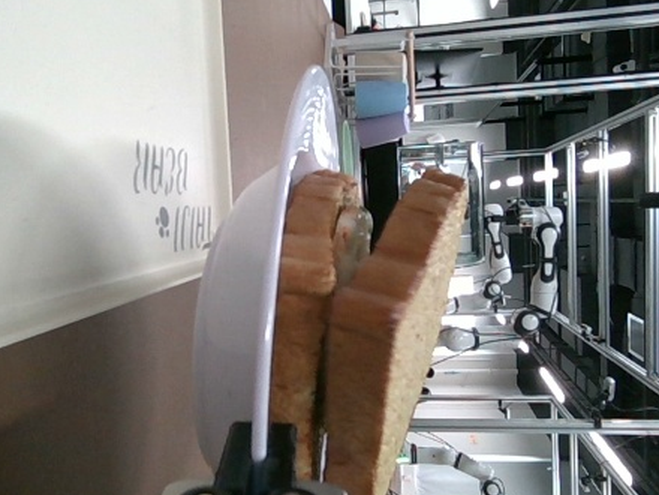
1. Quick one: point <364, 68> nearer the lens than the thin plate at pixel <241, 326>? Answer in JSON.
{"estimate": false}
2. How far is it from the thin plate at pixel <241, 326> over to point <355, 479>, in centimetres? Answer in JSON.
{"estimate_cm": 5.7}
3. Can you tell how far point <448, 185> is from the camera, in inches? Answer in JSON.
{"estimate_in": 8.6}
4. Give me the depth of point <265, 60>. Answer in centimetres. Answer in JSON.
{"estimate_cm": 65.2}
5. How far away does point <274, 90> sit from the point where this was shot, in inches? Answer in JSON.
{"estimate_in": 27.1}
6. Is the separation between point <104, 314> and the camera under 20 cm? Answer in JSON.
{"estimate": false}
